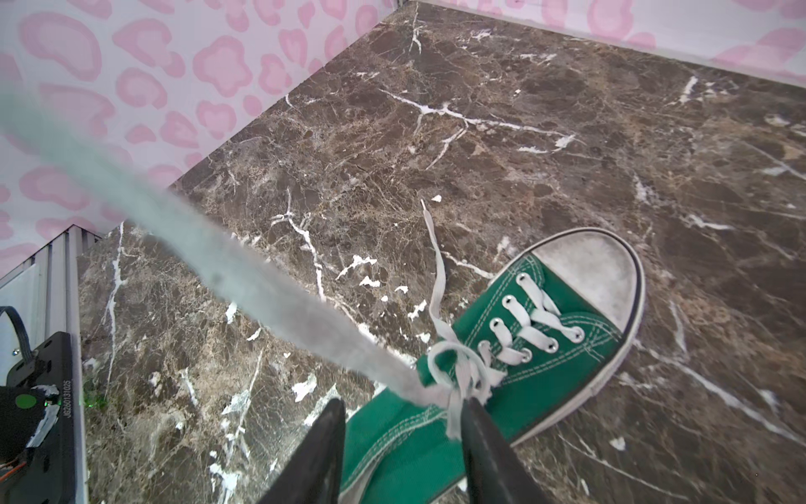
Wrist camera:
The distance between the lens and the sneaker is 18 cm.
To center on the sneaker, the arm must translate right.
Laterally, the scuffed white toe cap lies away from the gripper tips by 13 cm right.
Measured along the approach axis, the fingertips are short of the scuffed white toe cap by 11 cm.
